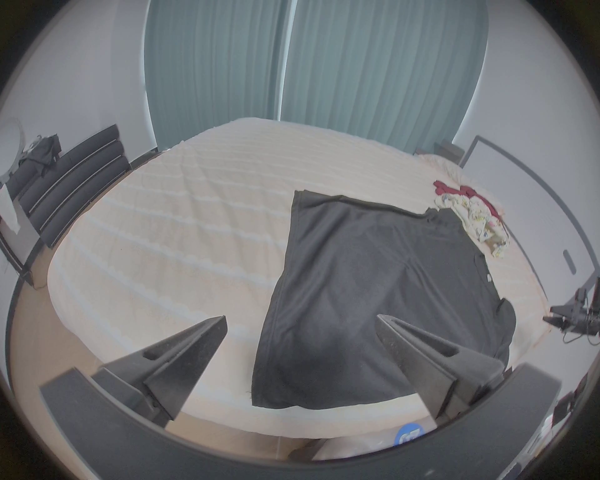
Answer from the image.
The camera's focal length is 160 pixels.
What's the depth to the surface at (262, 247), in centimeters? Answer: Around 26.3 cm.
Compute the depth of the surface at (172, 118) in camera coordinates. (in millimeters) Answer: Somewhere near 1248 mm.
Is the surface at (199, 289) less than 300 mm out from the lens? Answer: yes
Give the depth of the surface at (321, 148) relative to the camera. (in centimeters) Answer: That's 66.9 cm.
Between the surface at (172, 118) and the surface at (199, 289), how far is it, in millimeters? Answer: About 2193 mm apart.
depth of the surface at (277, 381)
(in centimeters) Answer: It's about 13.9 cm away.
